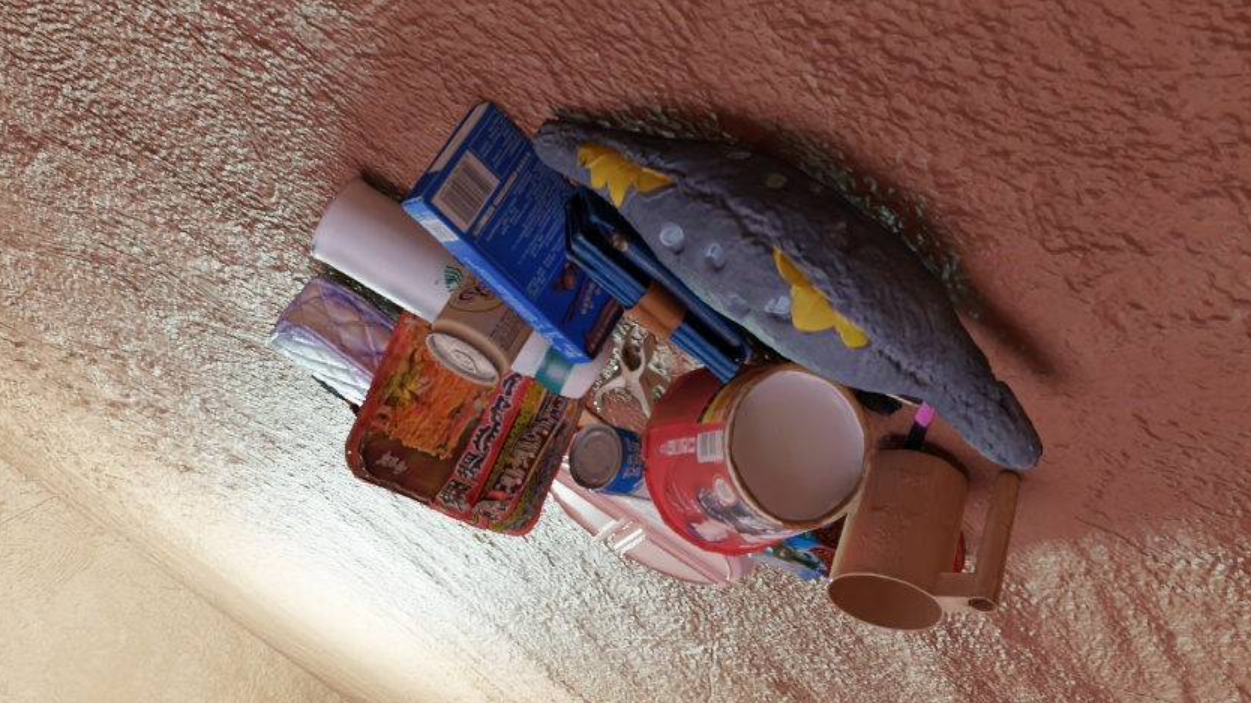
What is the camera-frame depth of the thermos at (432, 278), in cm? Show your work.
Edge pixels: (322, 217), (587, 391)
Physical size parallel to the image plane ≈ 23.4 cm
Size in pixels = √((587 − 322)² + (391 − 217)²) = 317 px
Focal length ≈ 1380 px
Depth = focal length × physical size / size in pixels = 1380 × 23.4 / 317 = 101.9 cm
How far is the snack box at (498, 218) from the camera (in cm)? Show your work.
Edge pixels: (441, 149), (618, 319)
Physical size parallel to the image plane ≈ 15.7 cm
Size in pixels = √((618 − 441)² + (319 − 149)²) = 245 px
Depth = focal length × physical size / size in pixels = 1380 × 15.7 / 245 = 88.4 cm
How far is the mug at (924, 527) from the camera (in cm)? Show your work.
Edge pixels: (930, 450), (884, 628)
Physical size parallel to the image plane ≈ 12.7 cm
Size in pixels = √((930 − 884)² + (628 − 450)²) = 184 px
Depth = focal length × physical size / size in pixels = 1380 × 12.7 / 184 = 95.2 cm
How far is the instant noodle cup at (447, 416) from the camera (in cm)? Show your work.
Edge pixels: (368, 389), (558, 470)
Physical size parallel to the image plane ≈ 16.7 cm
Size in pixels = √((558 − 368)² + (470 − 389)²) = 207 px
Depth = focal length × physical size / size in pixels = 1380 × 16.7 / 207 = 111.3 cm
